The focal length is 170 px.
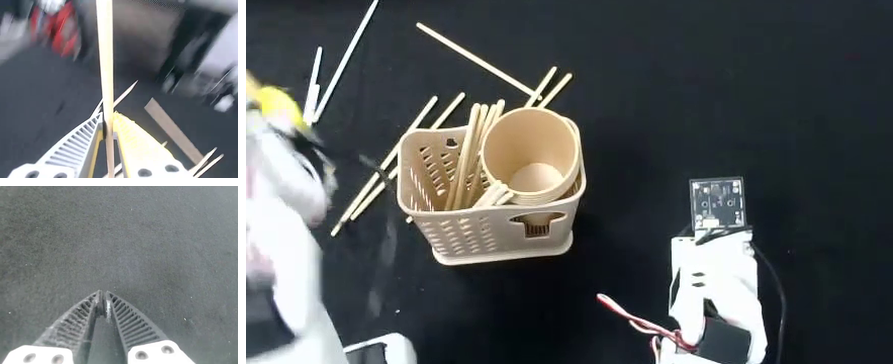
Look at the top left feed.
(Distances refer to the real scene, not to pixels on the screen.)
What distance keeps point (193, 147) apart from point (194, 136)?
3.1 centimetres

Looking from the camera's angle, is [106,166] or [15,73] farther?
[15,73]

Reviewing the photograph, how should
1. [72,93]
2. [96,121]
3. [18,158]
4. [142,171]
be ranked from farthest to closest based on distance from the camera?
1. [72,93]
2. [18,158]
3. [96,121]
4. [142,171]

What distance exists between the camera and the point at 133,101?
481mm

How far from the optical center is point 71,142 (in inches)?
3.65

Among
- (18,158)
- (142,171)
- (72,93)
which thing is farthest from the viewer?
(72,93)

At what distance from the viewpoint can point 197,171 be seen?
364mm

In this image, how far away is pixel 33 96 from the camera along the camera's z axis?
44.8cm

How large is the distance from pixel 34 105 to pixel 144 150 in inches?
15.94

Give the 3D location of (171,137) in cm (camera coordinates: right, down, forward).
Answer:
(13.7, 12.4, 41.4)

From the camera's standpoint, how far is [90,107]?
44.4 cm

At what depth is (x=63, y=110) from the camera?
1.404 ft

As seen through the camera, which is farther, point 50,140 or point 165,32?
point 165,32

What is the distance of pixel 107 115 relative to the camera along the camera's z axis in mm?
118

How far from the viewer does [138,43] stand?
62.3 centimetres

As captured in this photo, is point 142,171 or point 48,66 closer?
point 142,171

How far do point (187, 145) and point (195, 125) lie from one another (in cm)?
7.2

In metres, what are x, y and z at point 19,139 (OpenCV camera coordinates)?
(-0.204, 0.112, 0.361)

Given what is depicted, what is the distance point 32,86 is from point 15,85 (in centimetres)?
4.5

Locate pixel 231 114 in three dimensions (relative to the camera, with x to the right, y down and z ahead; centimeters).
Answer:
(34.1, 8.1, 49.5)

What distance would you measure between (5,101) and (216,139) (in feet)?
1.77

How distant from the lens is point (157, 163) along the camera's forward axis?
77mm

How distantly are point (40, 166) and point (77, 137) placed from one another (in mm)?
27
